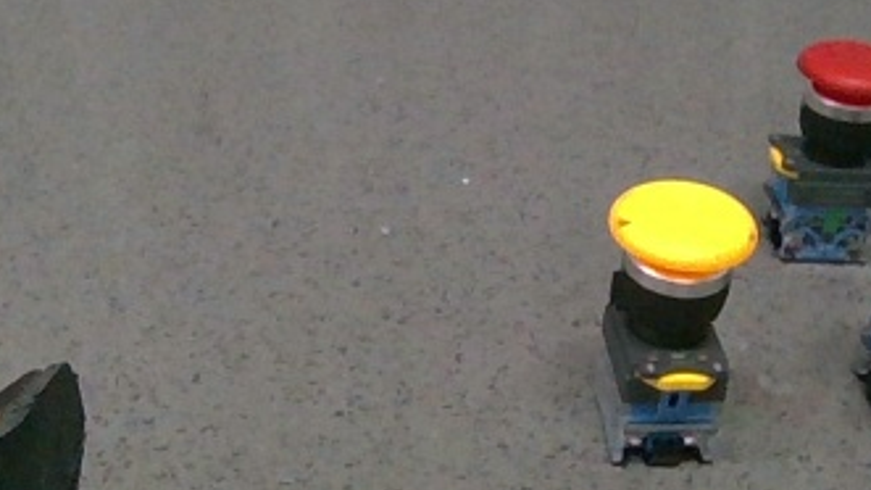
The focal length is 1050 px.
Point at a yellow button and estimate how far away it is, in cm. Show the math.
Position in the image: (685, 230)
Edges: (611, 229), (756, 229)
Size in pixels = 756 - 611 = 145 px
Physical size ≈ 3.8 cm
Distance = focal length * physical size / size in pixels = 1050 * 3.8 / 145 = 27.5 cm
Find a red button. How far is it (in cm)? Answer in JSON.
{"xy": [851, 72], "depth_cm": 35.6}
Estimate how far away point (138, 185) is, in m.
0.43
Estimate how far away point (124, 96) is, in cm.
51.0
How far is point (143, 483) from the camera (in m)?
0.29
